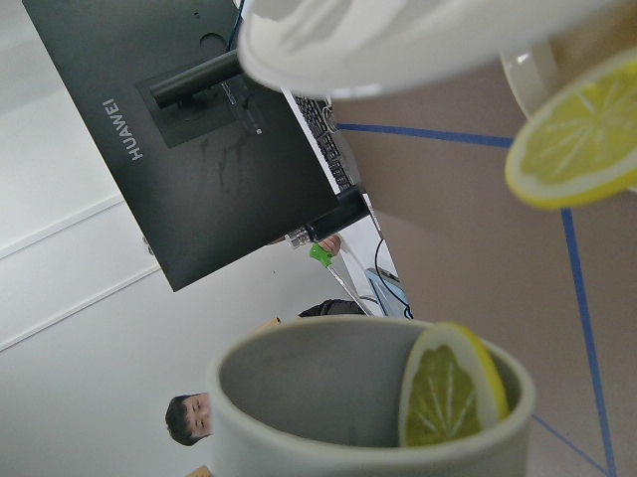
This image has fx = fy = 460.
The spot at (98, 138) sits 29 inches from the camera.
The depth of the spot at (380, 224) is 30 inches.
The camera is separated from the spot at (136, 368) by 105 inches.
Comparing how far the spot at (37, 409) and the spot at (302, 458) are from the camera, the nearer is the spot at (302, 458).
